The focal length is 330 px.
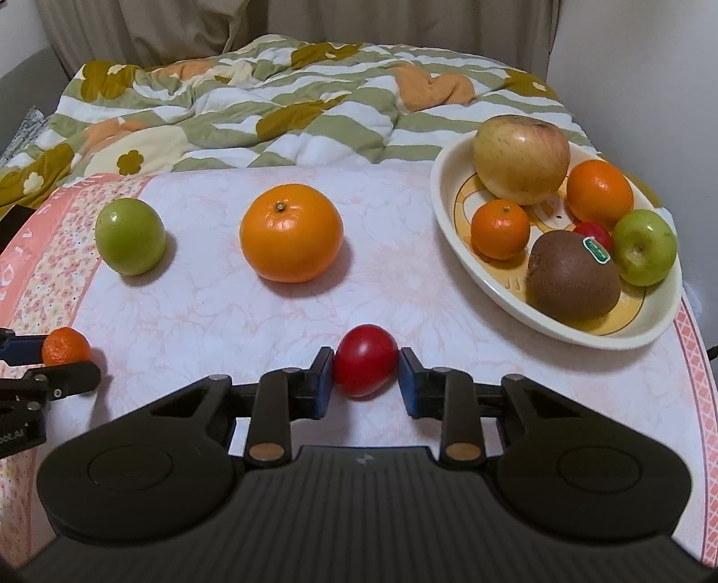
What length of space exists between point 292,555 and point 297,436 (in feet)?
0.399

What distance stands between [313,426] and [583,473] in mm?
129

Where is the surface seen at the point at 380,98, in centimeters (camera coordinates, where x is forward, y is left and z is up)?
(62.8, -3.5, 36.9)

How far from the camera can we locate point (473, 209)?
225 mm

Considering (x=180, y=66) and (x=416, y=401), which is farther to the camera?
(x=180, y=66)

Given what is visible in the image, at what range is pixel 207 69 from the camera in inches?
31.79

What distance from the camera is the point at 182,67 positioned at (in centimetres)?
78.5

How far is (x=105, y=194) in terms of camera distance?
0.260 metres

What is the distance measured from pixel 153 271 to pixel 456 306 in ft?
0.667

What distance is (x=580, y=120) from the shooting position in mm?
839

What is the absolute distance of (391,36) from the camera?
1.060m

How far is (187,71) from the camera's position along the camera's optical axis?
0.782m

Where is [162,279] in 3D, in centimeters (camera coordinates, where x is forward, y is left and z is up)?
(20.0, 13.7, -0.3)

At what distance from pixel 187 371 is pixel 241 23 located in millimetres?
1286

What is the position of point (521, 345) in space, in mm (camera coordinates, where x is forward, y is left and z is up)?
(171, -89, -39)

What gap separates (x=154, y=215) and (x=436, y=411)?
208mm

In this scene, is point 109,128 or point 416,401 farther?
point 109,128

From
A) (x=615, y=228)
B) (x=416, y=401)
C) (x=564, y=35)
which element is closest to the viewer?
(x=416, y=401)

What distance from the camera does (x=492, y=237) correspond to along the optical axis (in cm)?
18.3

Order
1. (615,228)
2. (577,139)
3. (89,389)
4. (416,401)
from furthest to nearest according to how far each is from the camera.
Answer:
(577,139)
(615,228)
(89,389)
(416,401)

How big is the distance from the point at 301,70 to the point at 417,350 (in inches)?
37.01

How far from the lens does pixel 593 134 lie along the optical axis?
0.783 meters

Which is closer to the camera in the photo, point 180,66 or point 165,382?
point 165,382
